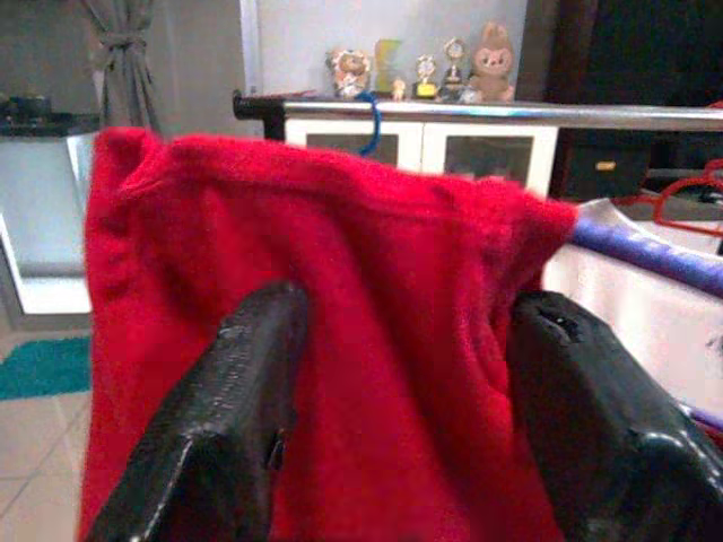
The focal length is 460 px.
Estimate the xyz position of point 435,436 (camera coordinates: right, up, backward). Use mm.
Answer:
(15, -37, -101)

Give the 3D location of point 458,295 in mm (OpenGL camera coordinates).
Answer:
(18, -5, -88)

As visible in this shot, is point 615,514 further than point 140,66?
No

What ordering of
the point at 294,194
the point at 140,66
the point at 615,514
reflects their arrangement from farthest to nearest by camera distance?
the point at 140,66, the point at 294,194, the point at 615,514

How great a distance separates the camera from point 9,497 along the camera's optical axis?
3.375 ft

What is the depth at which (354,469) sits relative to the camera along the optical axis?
106 mm

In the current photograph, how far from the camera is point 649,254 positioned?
0.097 metres

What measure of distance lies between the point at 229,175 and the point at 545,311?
0.232 feet

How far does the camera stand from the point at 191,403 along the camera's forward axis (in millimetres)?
62

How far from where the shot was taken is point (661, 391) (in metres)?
0.066

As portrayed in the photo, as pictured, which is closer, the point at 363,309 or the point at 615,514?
the point at 615,514

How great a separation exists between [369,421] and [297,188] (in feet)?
0.178

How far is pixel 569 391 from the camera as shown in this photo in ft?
0.233

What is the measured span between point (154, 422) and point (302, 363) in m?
0.042

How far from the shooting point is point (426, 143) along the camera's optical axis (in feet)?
3.741

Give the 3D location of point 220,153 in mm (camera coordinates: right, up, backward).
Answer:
(-31, 25, -100)

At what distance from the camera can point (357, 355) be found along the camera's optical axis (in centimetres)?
10.2

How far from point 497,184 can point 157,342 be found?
0.086m

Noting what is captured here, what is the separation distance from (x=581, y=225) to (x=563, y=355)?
3.7cm

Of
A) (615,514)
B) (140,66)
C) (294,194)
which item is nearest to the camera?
(615,514)

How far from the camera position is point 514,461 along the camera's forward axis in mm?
93

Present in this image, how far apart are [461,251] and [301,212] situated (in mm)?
35
